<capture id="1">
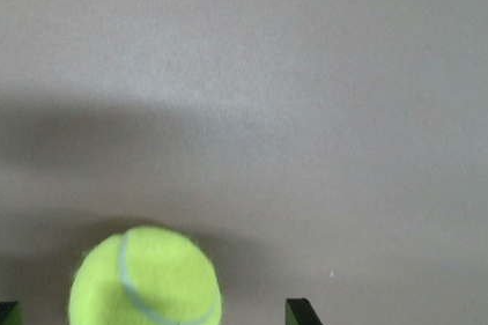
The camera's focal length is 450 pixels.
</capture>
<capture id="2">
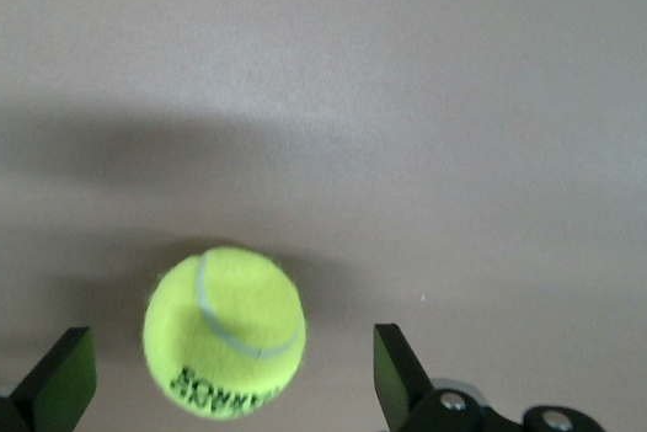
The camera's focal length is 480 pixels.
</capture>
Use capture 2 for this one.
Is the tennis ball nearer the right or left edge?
Left
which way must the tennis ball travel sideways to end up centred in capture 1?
Right
